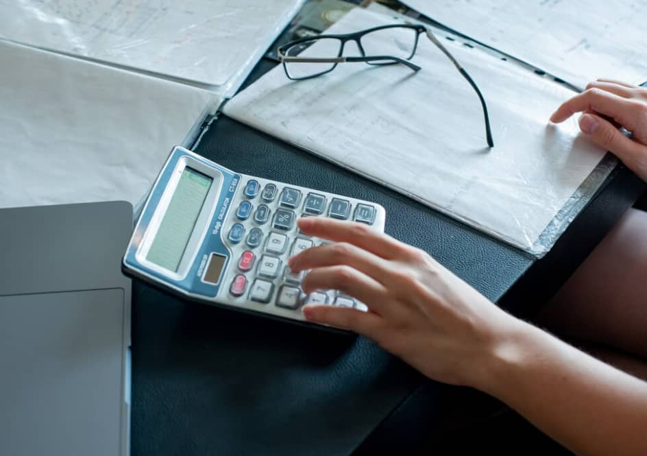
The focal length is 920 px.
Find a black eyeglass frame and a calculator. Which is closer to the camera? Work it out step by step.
Black eyeglass frame: at (377, 58), depth ~ 76.0 cm
Calculator: at (233, 237), depth ~ 61.3 cm
Comparison: 61.3 < 76.0
Answer: calculator
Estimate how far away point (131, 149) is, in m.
0.699
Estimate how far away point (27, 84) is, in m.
0.746
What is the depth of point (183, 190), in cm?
62.4
